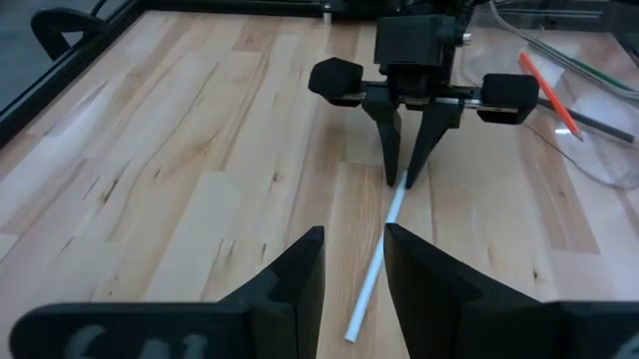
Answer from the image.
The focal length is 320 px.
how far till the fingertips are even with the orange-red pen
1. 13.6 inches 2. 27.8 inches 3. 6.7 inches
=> 1
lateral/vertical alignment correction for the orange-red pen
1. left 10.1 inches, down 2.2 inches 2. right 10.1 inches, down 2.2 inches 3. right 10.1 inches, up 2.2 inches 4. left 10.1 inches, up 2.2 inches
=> 3
